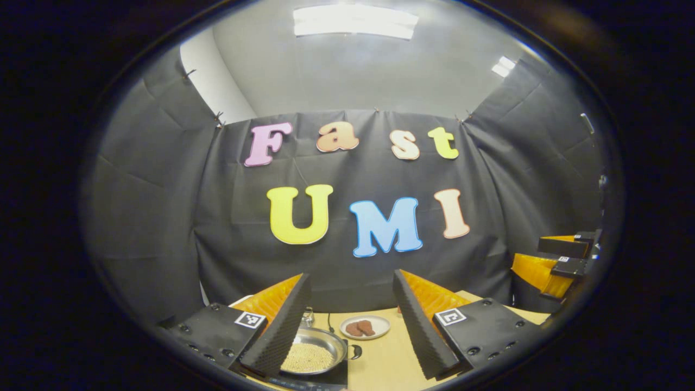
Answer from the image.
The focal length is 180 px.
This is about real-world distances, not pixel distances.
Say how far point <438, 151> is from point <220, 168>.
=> 151.0 cm
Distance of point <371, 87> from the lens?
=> 208.5 cm
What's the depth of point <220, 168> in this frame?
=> 92.1 cm
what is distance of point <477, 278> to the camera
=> 62.6 cm
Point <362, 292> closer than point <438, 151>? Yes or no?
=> Yes
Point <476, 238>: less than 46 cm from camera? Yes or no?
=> No
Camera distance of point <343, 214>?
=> 88.5 cm
